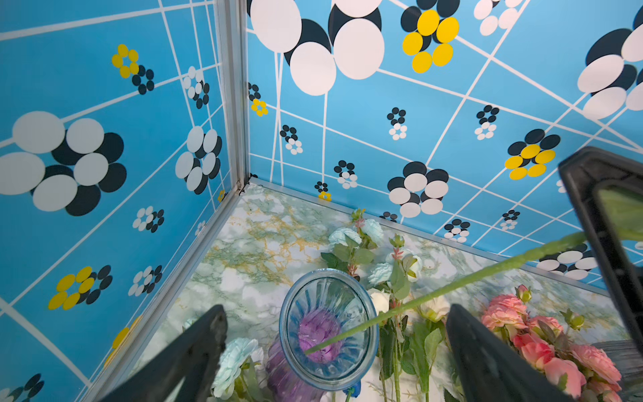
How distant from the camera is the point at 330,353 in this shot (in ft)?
0.784

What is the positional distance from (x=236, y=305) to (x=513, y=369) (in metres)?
0.439

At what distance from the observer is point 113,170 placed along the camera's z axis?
0.273 m

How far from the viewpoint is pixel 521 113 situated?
429mm

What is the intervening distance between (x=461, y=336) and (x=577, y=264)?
89.6 centimetres

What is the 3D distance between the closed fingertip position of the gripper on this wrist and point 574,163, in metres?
0.133

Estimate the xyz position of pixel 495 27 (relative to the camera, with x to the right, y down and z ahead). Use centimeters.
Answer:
(25.9, -24.1, 35.7)

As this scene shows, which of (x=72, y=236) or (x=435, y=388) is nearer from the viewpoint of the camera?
(x=72, y=236)

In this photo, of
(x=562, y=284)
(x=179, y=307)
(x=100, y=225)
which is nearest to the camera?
(x=100, y=225)

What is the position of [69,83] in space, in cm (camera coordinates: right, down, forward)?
(-24.2, -9.0, 20.6)

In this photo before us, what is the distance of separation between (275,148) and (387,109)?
28.5cm

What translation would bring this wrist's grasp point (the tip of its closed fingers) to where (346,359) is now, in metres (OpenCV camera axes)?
(0.014, 0.108, 0.128)

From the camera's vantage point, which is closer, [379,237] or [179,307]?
[179,307]

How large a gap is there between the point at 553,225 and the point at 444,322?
0.410 m

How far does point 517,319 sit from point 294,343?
1.645 ft

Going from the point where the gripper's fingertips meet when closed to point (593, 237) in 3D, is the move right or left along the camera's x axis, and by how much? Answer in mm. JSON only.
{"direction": "right", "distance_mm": 122}

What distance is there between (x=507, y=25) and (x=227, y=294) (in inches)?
25.03

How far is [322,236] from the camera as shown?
556 millimetres

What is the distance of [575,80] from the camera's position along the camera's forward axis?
1.254ft

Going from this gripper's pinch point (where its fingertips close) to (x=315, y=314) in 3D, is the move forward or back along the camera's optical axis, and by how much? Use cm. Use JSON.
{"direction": "forward", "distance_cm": 16.9}

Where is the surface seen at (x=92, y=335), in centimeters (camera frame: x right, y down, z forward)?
(-33.2, 19.0, 31.1)

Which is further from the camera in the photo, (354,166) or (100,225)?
(354,166)

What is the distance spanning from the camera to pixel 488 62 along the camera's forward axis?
1.273 feet

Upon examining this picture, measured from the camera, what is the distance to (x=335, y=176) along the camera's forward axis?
603 mm

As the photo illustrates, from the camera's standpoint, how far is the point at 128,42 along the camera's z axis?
0.812 ft

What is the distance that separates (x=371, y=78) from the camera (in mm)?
434

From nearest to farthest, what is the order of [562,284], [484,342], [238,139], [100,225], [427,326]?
[484,342], [100,225], [427,326], [238,139], [562,284]
